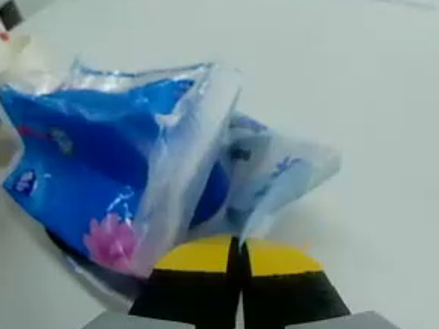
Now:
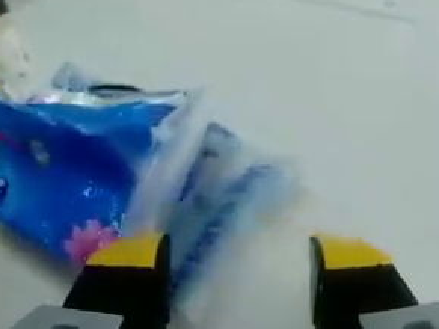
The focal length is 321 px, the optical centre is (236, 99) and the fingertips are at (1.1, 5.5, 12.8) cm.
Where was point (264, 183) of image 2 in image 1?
[294, 177]
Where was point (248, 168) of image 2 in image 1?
[280, 162]
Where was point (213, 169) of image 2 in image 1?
[246, 169]
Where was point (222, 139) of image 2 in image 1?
[252, 134]
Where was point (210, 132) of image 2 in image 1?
[238, 125]
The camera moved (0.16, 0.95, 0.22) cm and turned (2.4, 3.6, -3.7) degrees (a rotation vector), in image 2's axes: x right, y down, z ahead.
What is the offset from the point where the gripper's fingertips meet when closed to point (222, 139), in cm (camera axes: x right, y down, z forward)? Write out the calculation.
Same point in image 1: (252, 134)
Lens distortion: small
Without the rotation = (252, 134) rotated by (-2.4, -3.6, 3.7) degrees = (229, 148)
Disparity in y = 148 − 139 = 9 px, too small to triangulate
Depth by eye ≈ 20.2 cm
Right of the camera = (x − centre x) × depth ÷ focal length = (222 − 236) × 20.2 ÷ 321 = -0.9 cm
Down from the camera = (y − centre y) × depth ÷ focal length = (139 − 99) × 20.2 ÷ 321 = 2.5 cm
From the fingertips = (right, down, depth) − fingertips = (-0.9, 2.5, 20.2) − (1.1, 5.5, 12.8) = (-2.0, -3.0, 7.4) cm
Would closing now pinch that exact spot? no
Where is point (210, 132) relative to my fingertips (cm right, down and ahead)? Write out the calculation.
Same point in image 1: (238, 125)
Lens distortion: small
Without the rotation = (238, 125) rotated by (-2.4, -3.6, 3.7) degrees = (216, 138)
Disparity in x = 216 − 210 = 6 px, too small to triangulate
Depth by eye ≈ 20.9 cm
Right of the camera = (x − centre x) × depth ÷ focal length = (210 − 236) × 20.9 ÷ 321 = -1.7 cm
Down from the camera = (y − centre y) × depth ÷ focal length = (132 − 99) × 20.9 ÷ 321 = 2.1 cm
From the fingertips = (right, down, depth) − fingertips = (-1.7, 2.1, 20.9) − (1.1, 5.5, 12.8) = (-2.8, -3.4, 8.1) cm
Would closing now pinch that exact spot? no
